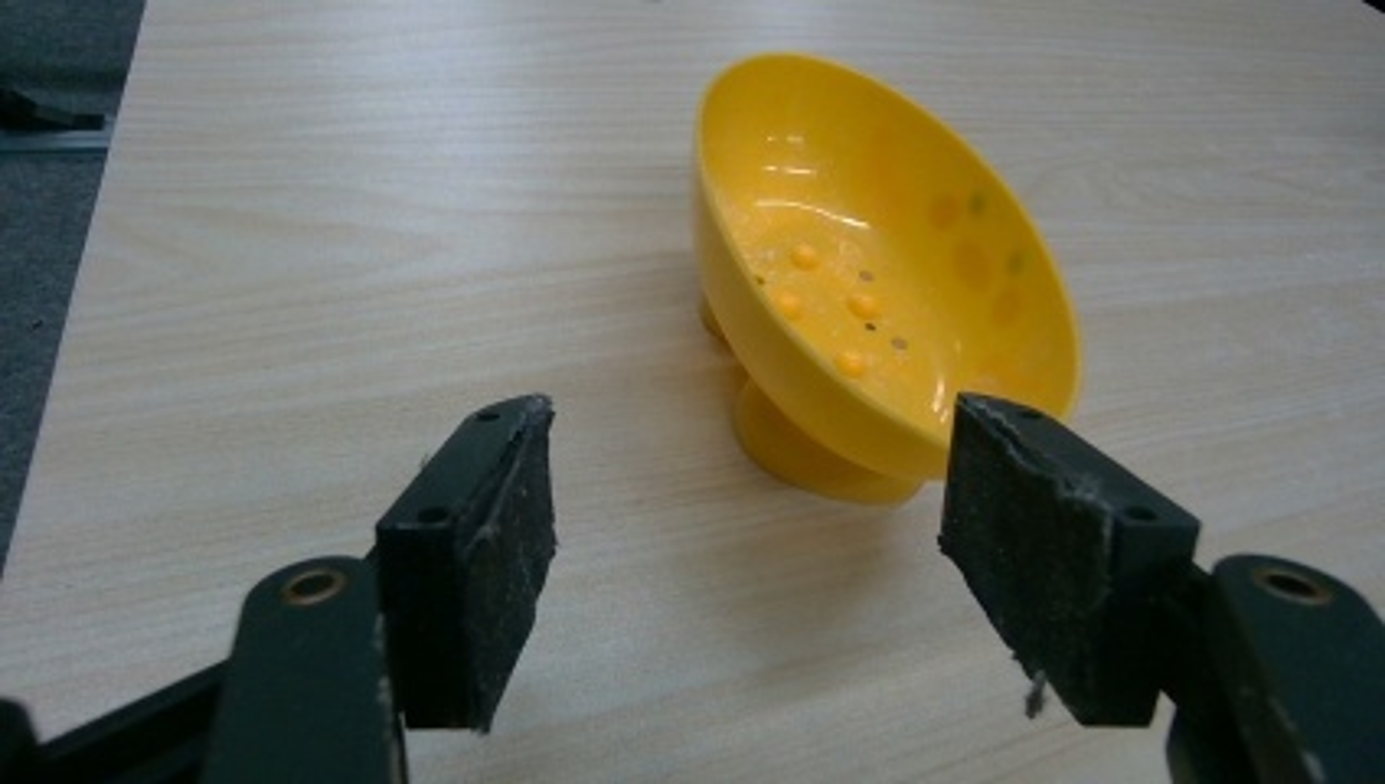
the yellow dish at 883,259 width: 8.0 cm
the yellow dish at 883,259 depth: 19.1 cm
